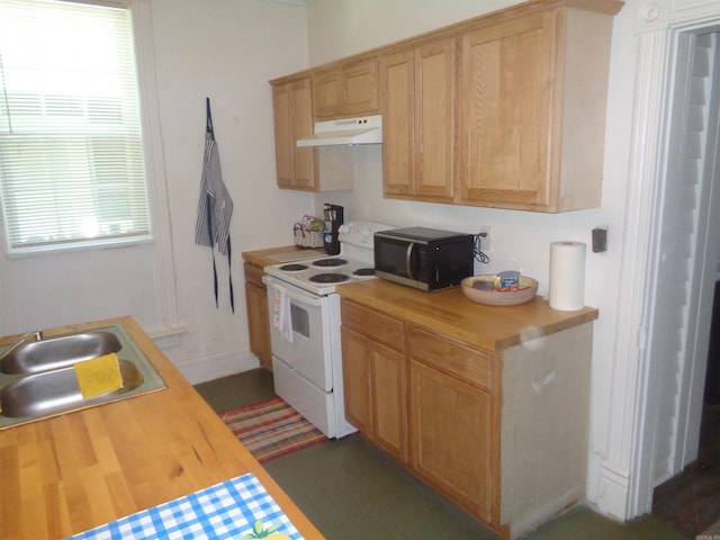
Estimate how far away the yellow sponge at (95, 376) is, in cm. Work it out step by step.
Endpoints: (77, 383), (120, 371)
Real size ≈ 14.8 cm
Size in the image = √((120 - 77)² + (383 - 371)²) = 45 px
Focal length ≈ 530 px
Depth = focal length × real size / size in the image = 530 × 14.8 / 45 = 174.3 cm
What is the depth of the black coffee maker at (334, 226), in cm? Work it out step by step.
Endpoints: (333, 204), (333, 255)
Real size ≈ 36.5 cm
Size in the image = 255 - 204 = 51 px
Depth = focal length × real size / size in the image = 530 × 36.5 / 51 = 379.3 cm
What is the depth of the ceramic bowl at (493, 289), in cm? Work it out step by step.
Endpoints: (461, 288), (538, 289)
Real size ≈ 35.0 cm
Size in the image = √((538 - 461)² + (289 - 288)²) = 77 px
Depth = focal length × real size / size in the image = 530 × 35.0 / 77 = 240.9 cm
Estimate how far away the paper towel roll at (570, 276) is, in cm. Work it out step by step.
Endpoints: (568, 241), (566, 311)
Real size ≈ 29.9 cm
Size in the image = √((568 - 566)² + (311 - 241)²) = 70 px
Depth = focal length × real size / size in the image = 530 × 29.9 / 70 = 226.4 cm
